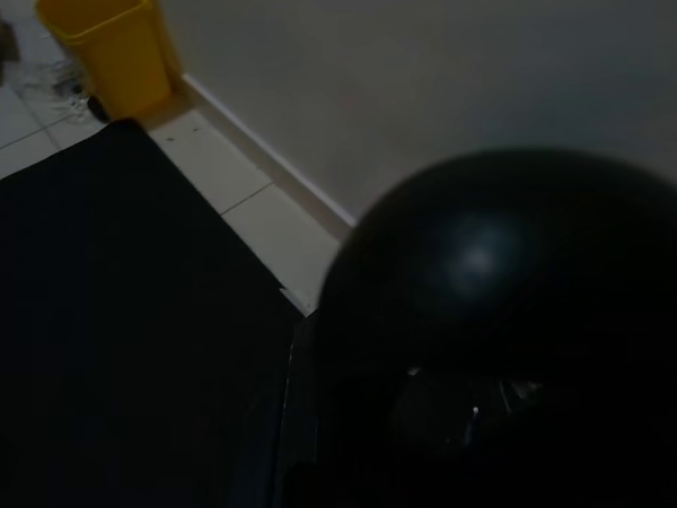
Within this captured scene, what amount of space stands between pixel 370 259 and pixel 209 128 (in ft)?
4.126

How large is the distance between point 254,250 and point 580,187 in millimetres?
952

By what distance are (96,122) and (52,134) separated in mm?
120

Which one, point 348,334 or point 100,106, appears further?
point 100,106

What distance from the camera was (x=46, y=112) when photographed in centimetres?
133.5

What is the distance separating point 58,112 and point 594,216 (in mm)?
1547

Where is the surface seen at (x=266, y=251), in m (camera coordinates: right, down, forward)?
(-0.162, -0.006, 1.050)

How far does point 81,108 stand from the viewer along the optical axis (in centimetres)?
133.1

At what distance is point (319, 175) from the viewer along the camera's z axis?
97.7 cm

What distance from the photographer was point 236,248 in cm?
105.3

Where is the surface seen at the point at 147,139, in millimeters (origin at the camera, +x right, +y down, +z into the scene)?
(-524, -314, 1261)

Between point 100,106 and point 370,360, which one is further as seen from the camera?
point 100,106

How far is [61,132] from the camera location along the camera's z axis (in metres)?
1.285

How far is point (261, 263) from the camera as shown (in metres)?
1.031

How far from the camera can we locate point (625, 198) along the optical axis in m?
0.137

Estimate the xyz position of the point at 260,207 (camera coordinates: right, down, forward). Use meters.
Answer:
(-0.191, -0.114, 1.124)

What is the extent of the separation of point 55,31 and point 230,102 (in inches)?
16.60

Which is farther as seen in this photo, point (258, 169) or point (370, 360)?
point (258, 169)

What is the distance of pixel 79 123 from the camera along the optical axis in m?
1.305

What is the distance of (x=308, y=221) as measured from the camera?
1095 millimetres

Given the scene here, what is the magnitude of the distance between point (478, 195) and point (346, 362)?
6.8 centimetres
